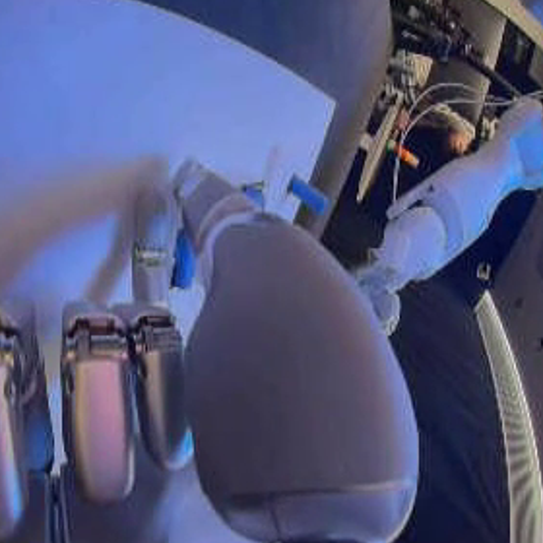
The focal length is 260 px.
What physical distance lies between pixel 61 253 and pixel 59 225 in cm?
1.1

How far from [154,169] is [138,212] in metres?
0.019

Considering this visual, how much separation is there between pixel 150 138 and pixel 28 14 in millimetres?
69

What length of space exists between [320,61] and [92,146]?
0.778ft

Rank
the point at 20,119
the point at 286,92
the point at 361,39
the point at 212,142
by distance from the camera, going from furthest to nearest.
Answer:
the point at 361,39
the point at 286,92
the point at 212,142
the point at 20,119

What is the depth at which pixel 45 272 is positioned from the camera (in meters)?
0.081

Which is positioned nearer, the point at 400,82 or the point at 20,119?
the point at 20,119

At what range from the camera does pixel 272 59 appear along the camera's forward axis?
16.4 centimetres

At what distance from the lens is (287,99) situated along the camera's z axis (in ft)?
0.687

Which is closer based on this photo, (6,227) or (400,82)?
(6,227)

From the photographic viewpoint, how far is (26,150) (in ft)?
0.183

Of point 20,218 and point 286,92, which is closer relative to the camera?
point 20,218

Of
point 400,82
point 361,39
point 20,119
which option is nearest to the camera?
point 20,119

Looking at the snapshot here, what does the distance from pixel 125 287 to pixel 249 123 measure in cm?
12.2

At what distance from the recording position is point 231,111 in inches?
5.92

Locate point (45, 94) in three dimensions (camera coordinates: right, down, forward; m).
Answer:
(-0.068, -0.048, 0.055)

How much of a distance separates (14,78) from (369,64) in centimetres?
53.2

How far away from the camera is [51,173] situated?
0.223 feet

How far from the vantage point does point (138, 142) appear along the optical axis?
0.100 metres

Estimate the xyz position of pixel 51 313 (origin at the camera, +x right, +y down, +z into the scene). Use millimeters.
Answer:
(-100, 16, 90)

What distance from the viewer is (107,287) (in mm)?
119

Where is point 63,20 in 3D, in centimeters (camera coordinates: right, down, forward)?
(-5.9, -6.5, 4.9)

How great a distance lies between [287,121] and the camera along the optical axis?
228mm
